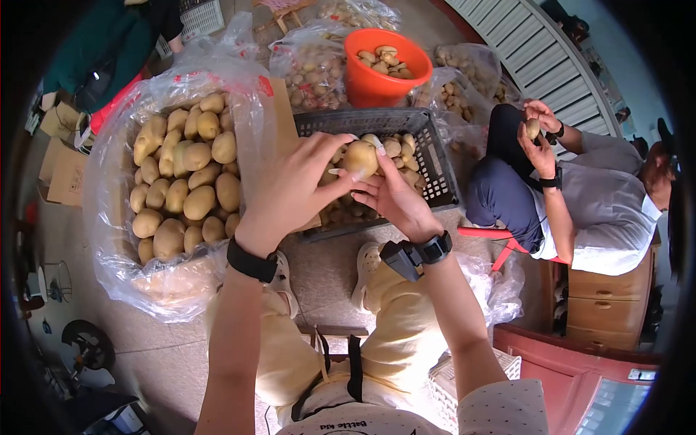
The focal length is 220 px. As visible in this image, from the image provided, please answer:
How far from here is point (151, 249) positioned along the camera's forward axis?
30.2 cm

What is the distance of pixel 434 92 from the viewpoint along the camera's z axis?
2.576ft

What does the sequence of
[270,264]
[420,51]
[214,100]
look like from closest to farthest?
[270,264]
[214,100]
[420,51]

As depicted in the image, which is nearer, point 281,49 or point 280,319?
point 280,319

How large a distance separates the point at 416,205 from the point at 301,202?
0.142m

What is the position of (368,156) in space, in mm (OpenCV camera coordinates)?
(27, -91, 269)

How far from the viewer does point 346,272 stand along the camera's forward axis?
0.793 metres

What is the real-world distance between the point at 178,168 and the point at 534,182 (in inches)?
39.99

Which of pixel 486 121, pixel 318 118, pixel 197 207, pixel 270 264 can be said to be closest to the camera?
pixel 270 264

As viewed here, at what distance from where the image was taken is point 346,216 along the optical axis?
30.38 inches

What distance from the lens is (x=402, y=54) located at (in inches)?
28.65

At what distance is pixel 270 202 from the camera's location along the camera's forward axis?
0.704ft

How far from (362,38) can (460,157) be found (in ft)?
2.406

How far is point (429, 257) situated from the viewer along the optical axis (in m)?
0.287

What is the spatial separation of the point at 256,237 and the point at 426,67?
3.055ft

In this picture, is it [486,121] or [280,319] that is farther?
[486,121]

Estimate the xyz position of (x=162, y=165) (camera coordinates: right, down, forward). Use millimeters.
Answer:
(-374, -131, 325)

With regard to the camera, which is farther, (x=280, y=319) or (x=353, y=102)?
(x=353, y=102)

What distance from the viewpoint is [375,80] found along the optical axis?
0.618 m

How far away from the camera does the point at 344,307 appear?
2.575 feet

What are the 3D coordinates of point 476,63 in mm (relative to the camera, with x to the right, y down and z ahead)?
(850, -1086, 964)

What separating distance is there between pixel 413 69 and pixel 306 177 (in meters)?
0.879

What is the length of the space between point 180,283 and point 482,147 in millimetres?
1222
